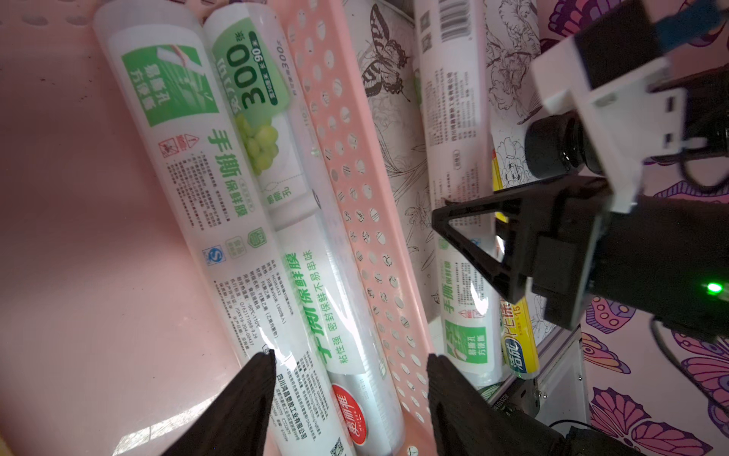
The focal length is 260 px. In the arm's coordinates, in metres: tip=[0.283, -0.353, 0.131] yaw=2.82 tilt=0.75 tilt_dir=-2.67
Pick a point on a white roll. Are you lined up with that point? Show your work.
White roll: at (453, 157)
Spot straight below the gripper: (290, 317)
Error right in the image ≈ 0.123 m
Error up in the image ≈ 0.103 m
Image right, in the arm's axes = (cos(yaw), sin(yaw)) = (cos(2.82), sin(2.82)) = (-0.949, 0.316)
Image up, in the arm's axes = (-sin(yaw), cos(yaw)) = (-0.316, -0.949)
Move = error right × image right + error up × image up = 0.123 × (-0.949, 0.316) + 0.103 × (-0.316, -0.949) = (-0.149, -0.059) m
Goal = tip + move = (0.283, -0.353) + (-0.149, -0.059) = (0.134, -0.412) m
Distance to move = √((-0.149)² + (-0.059)²) = 0.160 m
Lined up (within 0.02 m)? 0.160 ≥ 0.02, so no
